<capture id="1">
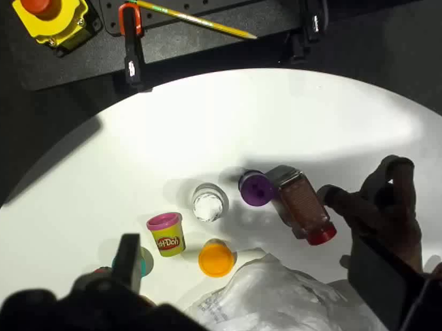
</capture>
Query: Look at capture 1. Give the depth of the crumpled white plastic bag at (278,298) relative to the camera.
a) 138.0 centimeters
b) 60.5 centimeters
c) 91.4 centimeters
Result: b
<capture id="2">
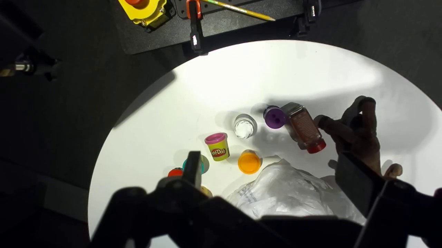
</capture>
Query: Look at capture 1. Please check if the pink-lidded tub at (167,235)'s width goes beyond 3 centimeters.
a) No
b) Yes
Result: b
